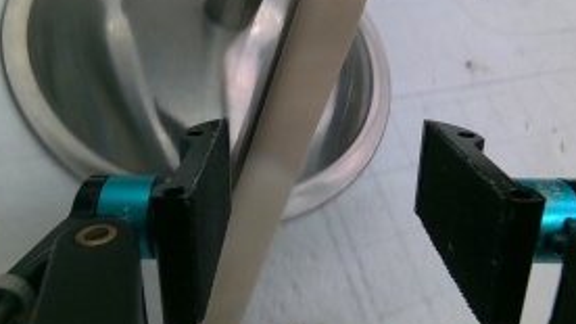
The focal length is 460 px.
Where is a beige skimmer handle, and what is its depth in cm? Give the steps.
Location: (299, 95)
Edge pixels: (251, 148), (302, 168)
Apparent size = √((302 - 251)² + (168 - 148)²) = 55 px
Physical size ≈ 1.8 cm
Distance = focal length × physical size / apparent size = 460 × 1.8 / 55 = 15.1 cm
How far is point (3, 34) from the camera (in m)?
0.15
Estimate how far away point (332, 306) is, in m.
0.15
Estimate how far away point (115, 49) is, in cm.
16.0
